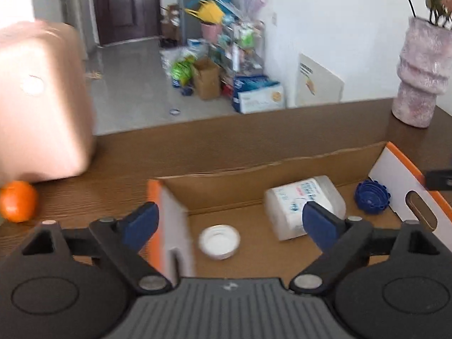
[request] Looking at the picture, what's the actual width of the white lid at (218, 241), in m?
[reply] My estimate is 0.05m.
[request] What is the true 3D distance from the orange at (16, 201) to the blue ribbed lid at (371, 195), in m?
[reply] Approximately 0.49m.
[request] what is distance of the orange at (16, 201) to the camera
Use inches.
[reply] Depth: 11in.
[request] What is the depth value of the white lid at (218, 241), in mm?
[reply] Its depth is about 274mm.
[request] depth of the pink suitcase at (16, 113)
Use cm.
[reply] Somewhere near 27cm.
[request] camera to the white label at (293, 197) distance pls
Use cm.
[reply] It's 29cm away.
